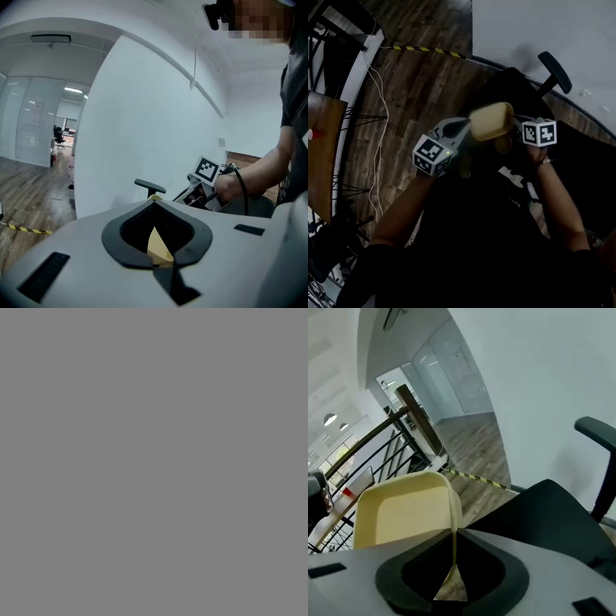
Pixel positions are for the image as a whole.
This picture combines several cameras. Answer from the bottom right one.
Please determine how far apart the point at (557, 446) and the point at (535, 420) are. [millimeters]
182 mm
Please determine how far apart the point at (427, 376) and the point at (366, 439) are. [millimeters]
3298 mm
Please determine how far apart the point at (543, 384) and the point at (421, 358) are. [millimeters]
4043 mm
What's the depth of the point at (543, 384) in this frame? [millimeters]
432 mm
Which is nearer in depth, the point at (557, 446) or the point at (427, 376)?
the point at (557, 446)
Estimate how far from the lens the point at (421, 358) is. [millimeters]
2970 mm
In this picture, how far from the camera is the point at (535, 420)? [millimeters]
570 mm
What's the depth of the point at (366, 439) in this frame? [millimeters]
1194 mm
